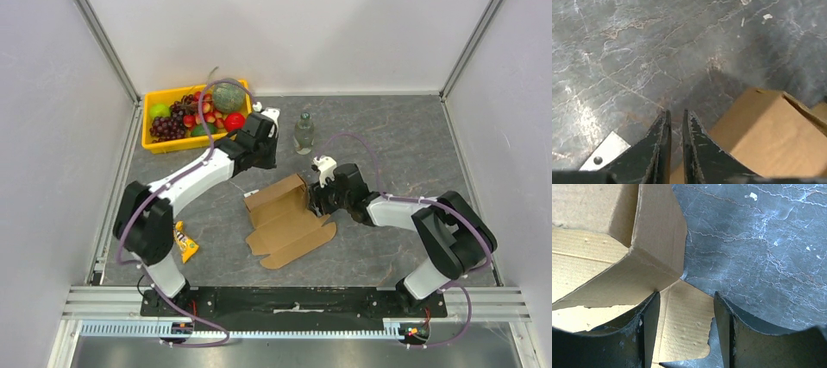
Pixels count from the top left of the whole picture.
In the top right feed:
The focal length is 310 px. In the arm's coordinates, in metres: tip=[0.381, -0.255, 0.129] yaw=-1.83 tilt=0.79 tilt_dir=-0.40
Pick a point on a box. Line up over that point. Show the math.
Box: at (781, 137)
Where the gripper would land: (659, 89)
Gap right in the picture ≈ 0.069 m
Gap up in the picture ≈ -0.021 m
Picture right, in the arm's axes = (cos(yaw), sin(yaw)) = (cos(-1.83), sin(-1.83)) = (-0.256, -0.967)
Picture up, in the arm's axes = (-sin(yaw), cos(yaw)) = (0.967, -0.256)
Move = gap right * picture right + gap up * picture up = 0.069 * (-0.256, -0.967) + (-0.021) * (0.967, -0.256) = (-0.038, -0.061) m
New position = tip + move = (0.381, -0.255) + (-0.038, -0.061) = (0.343, -0.316) m
Distance to move = sqrt((-0.038)^2 + (-0.061)^2) = 0.072 m
Already lined up (within 0.02 m)? 0.072 >= 0.02, so no
